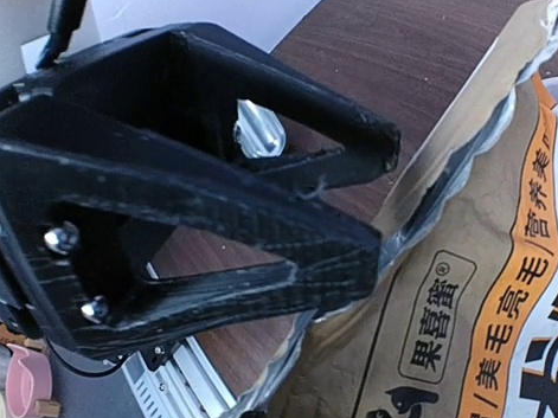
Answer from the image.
Distance from the spot at 45,223 to the spot at 174,362 in inches?
Estimated: 17.1 inches.
Tell me the distance from the viewpoint to the spot at 126,5. I need it in inches.
Somewhere near 19.8 inches.
Which is the far one, the spot at 174,362 or the spot at 44,12?
The spot at 174,362, I'd say.
The spot at 113,314 is how far from the spot at 519,164 in inches?
About 5.3 inches, straight-line.
camera to the spot at 519,164 distance pls
I need it in inches.
Approximately 4.9 inches.
Can you estimate how far the spot at 44,12 is from the spot at 126,5 in inches?
approx 19.6 inches
